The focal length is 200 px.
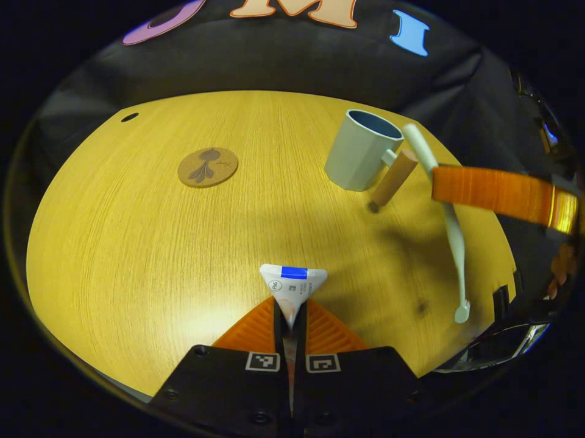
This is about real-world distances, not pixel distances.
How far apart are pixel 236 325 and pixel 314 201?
0.609 ft

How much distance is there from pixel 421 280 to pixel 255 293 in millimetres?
204

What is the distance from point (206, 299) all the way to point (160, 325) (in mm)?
60

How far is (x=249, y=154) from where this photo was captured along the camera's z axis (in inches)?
10.81

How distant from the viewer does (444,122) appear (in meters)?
0.569

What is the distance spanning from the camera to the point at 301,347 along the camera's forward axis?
0.251 ft

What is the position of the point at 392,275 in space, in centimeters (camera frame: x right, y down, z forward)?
(11.8, 7.5, 19.9)

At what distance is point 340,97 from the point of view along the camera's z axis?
52.0 cm

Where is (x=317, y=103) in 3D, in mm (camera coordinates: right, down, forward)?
(68, -372, 461)

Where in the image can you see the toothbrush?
[456, 242]

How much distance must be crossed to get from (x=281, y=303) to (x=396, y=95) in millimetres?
795

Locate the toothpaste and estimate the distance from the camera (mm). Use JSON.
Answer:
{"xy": [292, 283], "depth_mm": 122}

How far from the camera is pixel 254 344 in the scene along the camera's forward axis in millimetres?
79

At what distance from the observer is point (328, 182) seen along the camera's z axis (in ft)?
0.896

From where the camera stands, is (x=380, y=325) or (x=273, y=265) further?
(x=380, y=325)

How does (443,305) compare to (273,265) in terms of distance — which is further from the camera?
(443,305)

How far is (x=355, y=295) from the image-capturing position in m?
0.177

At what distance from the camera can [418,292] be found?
191 mm

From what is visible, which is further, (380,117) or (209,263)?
(380,117)
